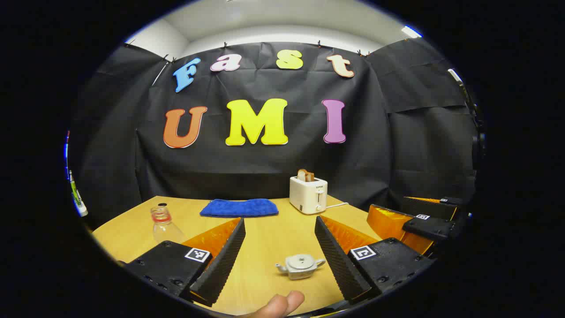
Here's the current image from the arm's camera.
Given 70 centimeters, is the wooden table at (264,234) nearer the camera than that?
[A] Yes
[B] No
A
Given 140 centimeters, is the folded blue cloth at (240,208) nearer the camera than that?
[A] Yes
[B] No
A
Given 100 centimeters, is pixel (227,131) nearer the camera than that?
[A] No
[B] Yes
B
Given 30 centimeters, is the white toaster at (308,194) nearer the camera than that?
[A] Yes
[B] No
B
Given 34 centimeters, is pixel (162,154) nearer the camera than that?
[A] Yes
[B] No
B
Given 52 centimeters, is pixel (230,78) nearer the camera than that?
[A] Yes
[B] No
B
